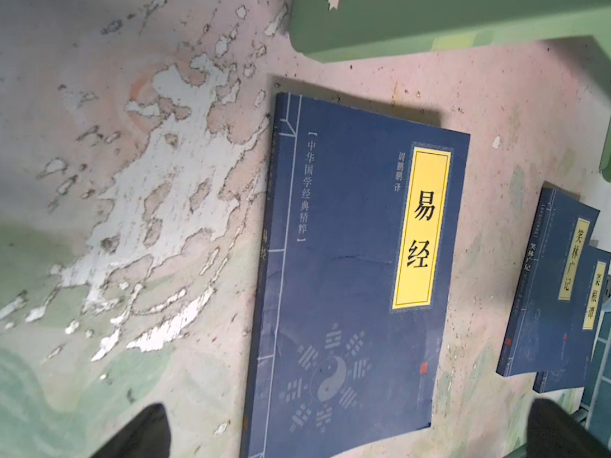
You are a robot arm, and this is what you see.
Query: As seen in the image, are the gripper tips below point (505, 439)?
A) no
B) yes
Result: A
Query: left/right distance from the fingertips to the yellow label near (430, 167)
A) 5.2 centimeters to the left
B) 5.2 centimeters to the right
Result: B
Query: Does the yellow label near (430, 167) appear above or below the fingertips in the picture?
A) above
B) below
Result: A
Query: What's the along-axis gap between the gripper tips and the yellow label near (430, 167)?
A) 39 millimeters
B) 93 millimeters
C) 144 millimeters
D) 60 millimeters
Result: C
